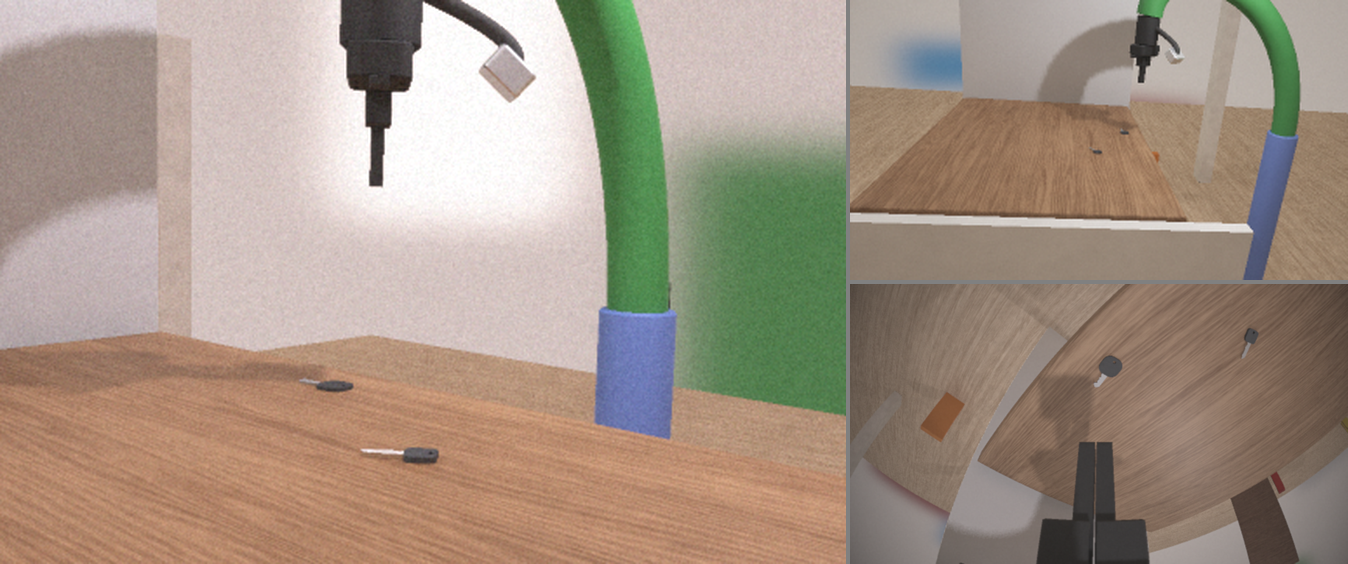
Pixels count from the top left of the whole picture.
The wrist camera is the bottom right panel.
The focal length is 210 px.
Which is the closer of the two, the point at (972, 426) or the point at (1069, 361)?
Answer:
point at (1069, 361)
Which is the closer of the two, the key near (1108, 369) or the point at (995, 479)?
Answer:
key near (1108, 369)
Which is the closer of the two, the point at (1003, 364) or the point at (1200, 448)?
Answer:
point at (1200, 448)
Which is the closer of the two, the point at (1226, 467) or the point at (1065, 291)?
Answer:
point at (1226, 467)
What distance separates the key near (1108, 369) from the point at (1003, 364) (centimetres)? Just the number.
Answer:
120.2
